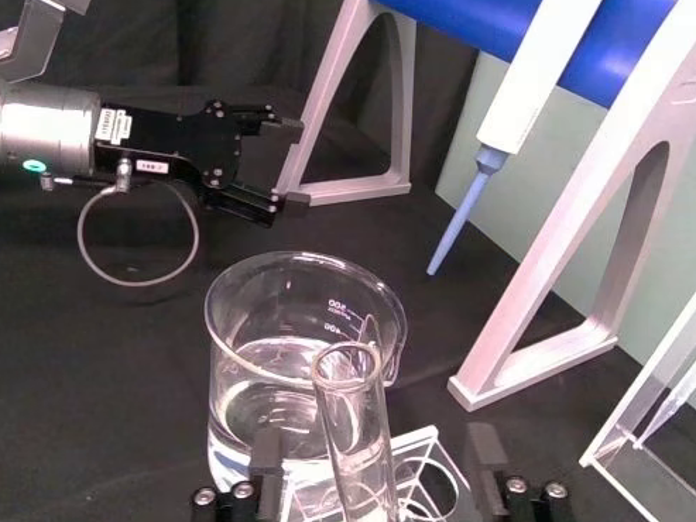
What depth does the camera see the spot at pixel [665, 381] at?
Somewhere near 32.9cm.
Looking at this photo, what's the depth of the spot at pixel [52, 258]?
43.7cm.
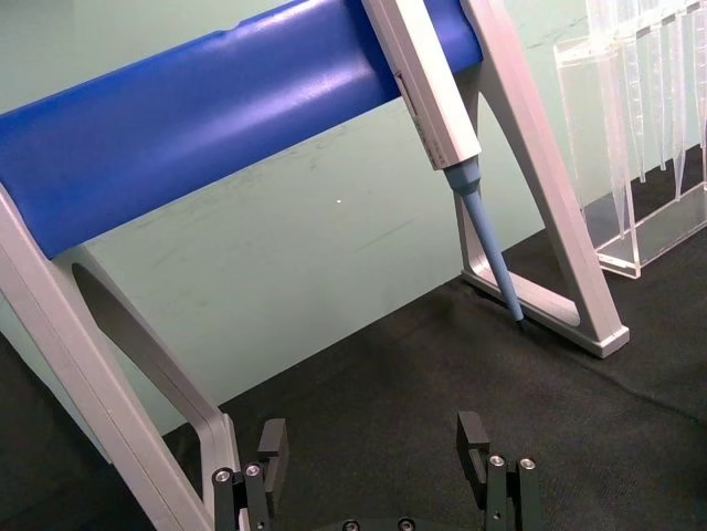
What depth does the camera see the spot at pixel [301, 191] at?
Somewhere near 68.4cm.
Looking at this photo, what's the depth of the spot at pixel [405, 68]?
22.0cm.
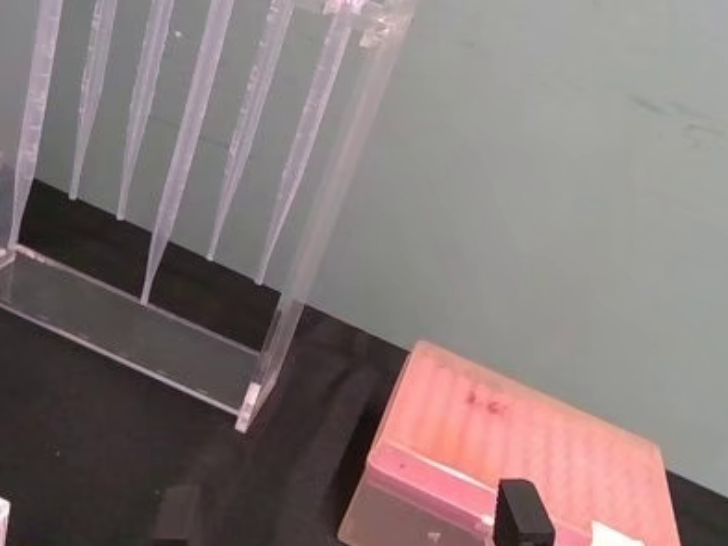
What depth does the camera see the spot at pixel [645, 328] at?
Somewhere near 72.2cm.
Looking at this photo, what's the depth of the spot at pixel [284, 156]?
72.8cm.
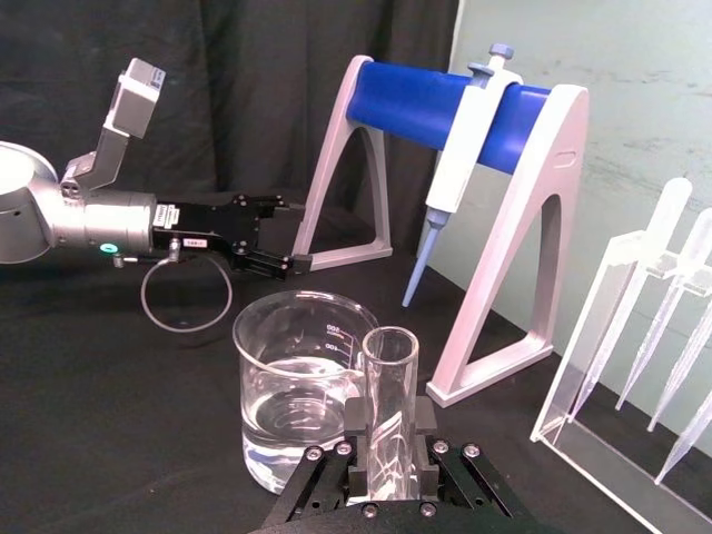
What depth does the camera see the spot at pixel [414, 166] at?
Somewhere near 101.7cm.
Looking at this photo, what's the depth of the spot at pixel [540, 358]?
47.7cm.
